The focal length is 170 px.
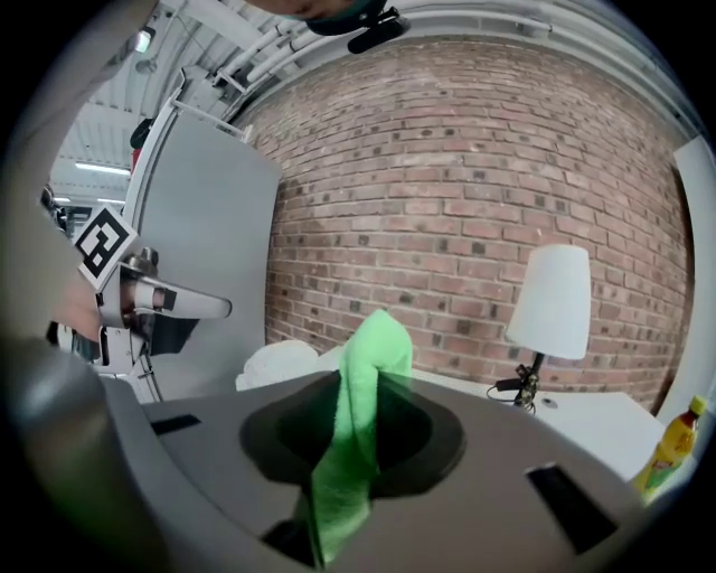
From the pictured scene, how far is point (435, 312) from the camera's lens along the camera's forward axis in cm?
48.7

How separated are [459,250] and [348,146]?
1.963 ft

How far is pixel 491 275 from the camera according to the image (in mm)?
416

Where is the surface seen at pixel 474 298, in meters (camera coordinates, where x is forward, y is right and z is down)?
(0.439, 0.332, 0.032)

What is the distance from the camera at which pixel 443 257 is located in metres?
0.47

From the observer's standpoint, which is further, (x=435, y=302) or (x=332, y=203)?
(x=332, y=203)

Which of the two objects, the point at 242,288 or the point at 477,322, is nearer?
the point at 477,322

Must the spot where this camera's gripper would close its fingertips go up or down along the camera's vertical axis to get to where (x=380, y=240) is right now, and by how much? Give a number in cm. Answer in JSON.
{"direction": "up", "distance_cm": 21.0}

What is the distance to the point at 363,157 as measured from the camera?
1.824 feet

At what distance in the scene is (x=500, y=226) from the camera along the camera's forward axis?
0.40 meters

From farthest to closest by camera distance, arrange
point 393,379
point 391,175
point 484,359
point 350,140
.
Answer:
1. point 350,140
2. point 391,175
3. point 484,359
4. point 393,379

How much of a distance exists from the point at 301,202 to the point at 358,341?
763 millimetres

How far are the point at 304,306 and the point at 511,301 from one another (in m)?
0.74

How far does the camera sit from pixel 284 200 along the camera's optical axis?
728mm

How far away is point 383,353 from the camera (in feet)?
0.31

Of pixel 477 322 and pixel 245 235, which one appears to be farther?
pixel 245 235

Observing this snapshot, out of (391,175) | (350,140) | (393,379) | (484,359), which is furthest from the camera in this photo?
(350,140)

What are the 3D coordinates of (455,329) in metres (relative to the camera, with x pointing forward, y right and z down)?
(0.464, 0.286, 0.128)

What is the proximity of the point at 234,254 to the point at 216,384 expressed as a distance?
0.52m

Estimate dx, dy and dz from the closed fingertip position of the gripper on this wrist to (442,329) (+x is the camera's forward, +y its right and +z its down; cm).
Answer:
(37.4, 25.6, 7.7)

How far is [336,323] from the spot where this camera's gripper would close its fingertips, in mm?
543

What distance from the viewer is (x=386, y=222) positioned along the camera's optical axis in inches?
21.10

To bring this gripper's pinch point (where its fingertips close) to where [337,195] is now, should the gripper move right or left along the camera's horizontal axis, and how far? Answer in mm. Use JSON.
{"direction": "left", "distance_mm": 86}

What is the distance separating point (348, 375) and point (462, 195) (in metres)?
0.57

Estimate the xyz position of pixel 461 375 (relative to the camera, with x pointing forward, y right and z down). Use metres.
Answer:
(0.457, 0.319, 0.281)

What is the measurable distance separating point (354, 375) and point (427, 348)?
48.7 cm

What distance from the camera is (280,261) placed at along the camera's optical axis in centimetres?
74.8
